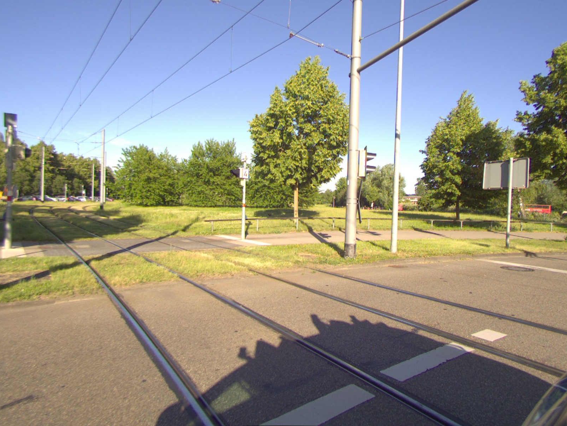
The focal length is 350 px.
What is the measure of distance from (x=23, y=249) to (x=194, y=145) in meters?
42.7

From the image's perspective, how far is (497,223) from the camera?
26406 mm

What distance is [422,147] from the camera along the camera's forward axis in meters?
26.4

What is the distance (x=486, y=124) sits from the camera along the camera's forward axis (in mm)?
23089

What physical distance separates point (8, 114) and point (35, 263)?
519 centimetres

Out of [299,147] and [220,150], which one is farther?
[220,150]

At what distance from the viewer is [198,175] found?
5057 centimetres

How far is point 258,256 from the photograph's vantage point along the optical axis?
33.3 ft

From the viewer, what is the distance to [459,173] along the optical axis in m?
23.1

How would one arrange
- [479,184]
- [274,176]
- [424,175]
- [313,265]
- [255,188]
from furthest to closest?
1. [255,188]
2. [424,175]
3. [479,184]
4. [274,176]
5. [313,265]

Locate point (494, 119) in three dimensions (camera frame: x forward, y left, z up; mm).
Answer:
(23192, -13859, 5888)

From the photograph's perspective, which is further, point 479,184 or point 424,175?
point 424,175

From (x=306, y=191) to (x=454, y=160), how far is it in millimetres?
26205

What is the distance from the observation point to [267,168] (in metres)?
21.6

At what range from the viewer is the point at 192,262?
8735mm

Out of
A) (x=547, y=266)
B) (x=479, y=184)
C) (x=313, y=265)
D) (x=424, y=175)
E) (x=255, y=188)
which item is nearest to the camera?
(x=313, y=265)

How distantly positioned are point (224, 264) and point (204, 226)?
38.4 ft

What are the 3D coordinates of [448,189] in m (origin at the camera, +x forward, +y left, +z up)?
(23.69, -11.05, 1.55)

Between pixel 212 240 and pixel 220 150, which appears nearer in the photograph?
pixel 212 240

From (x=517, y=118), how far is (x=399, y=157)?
10.8m

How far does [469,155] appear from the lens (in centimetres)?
2323

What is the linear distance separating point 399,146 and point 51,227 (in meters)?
16.0

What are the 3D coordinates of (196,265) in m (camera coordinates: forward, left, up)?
(8.39, 2.08, -1.19)
